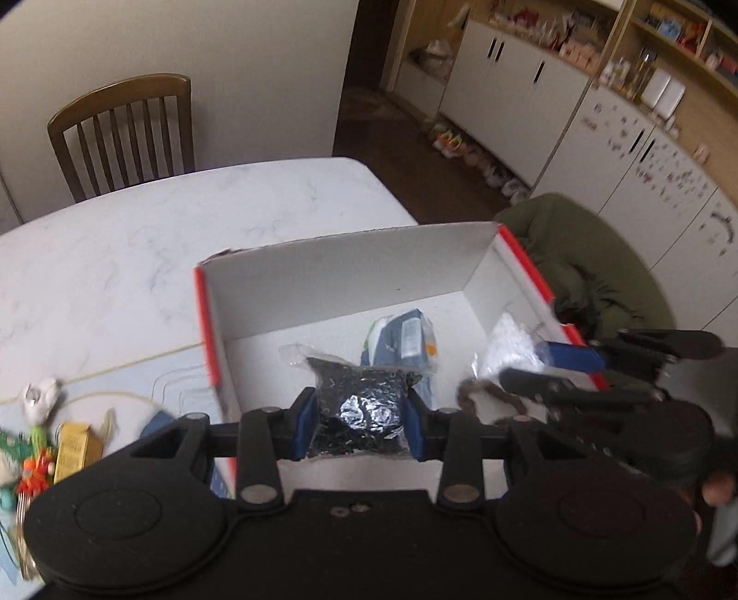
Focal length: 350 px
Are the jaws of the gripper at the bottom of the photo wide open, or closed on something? Closed on something
depth from camera for the spot at (570, 193)
Report lengths in m. Format: JSON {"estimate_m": 1.534}
How far would I have to move to get from the white table @ (139, 240) to the red box @ (323, 284) in a straight line, in m? Format: JSON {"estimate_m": 0.261}
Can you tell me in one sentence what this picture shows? A gripper holds a clear packet with dark contents over an open white box with red edges on a white table, with a wooden chair and white cabinets in the background.
Calculate the distance from the blue-grey packet @ (406, 335) to the spot at (313, 151). Report lengths in m. Format: JSON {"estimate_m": 1.213}
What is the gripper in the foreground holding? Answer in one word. Packet
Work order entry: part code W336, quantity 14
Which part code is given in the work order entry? The part code is W336.
